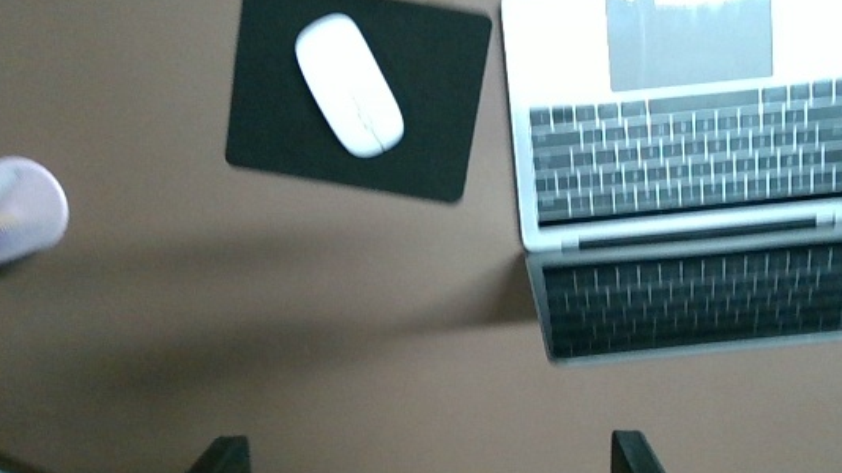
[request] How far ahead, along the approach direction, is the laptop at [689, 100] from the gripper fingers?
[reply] 35cm from the fingertips.
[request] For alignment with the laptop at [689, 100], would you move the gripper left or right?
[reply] Right, no doubt.
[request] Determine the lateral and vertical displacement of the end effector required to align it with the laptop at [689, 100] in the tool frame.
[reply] Shift 19cm right and 13cm up.
